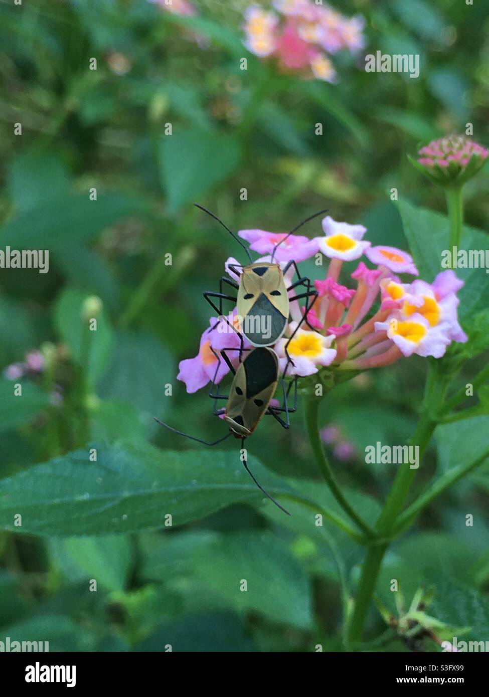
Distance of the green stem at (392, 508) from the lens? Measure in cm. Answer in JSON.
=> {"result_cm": 16.7}
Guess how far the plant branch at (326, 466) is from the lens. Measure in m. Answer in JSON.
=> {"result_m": 0.160}
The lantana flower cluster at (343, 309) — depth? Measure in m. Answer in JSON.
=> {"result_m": 0.159}
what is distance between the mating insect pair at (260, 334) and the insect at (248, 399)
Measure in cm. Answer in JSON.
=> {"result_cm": 1.0}
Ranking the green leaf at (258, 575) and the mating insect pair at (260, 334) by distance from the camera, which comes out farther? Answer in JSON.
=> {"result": "green leaf"}
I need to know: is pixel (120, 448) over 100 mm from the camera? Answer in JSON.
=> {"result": true}
